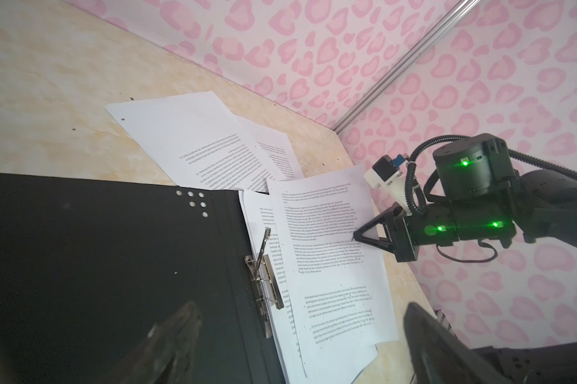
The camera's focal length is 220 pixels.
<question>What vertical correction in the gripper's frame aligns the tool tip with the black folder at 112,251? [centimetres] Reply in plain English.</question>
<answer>The up/down move of the end effector in its own frame that lines it up with the black folder at 112,251 is 5 cm down.</answer>
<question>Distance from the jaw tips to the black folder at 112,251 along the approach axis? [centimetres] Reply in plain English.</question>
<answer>Moving straight along its axis, the tool tip reaches the level of the black folder at 112,251 after 10 cm.</answer>
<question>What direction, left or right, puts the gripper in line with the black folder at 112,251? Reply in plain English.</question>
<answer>Relative to the gripper, the black folder at 112,251 is on the left.</answer>
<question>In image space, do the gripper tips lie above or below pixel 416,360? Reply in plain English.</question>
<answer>The gripper tips appear above pixel 416,360 in the picture.</answer>
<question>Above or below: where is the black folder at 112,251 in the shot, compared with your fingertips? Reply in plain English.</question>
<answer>In the shot, the black folder at 112,251 is above the fingertips.</answer>
